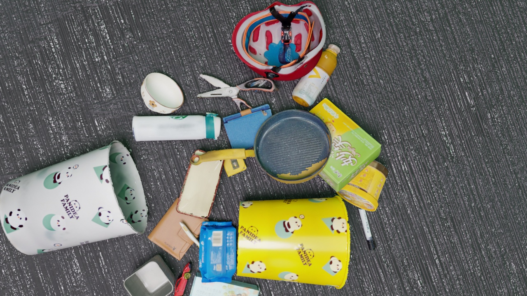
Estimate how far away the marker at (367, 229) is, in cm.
108.3
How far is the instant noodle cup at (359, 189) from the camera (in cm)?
104.2
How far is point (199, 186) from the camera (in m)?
0.94
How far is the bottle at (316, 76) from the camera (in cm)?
106.2
